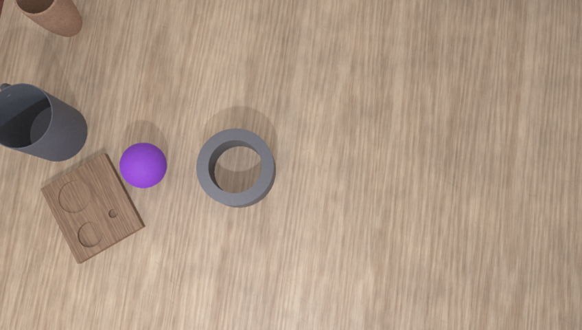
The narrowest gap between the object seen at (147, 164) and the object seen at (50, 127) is 3.1 inches.
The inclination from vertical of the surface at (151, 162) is 52 degrees.
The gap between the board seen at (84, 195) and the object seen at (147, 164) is 0.7 inches.
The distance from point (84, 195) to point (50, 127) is 5.0 inches.
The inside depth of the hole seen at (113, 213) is 0.2 inches.
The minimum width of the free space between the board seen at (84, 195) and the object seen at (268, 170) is 4.2 inches.
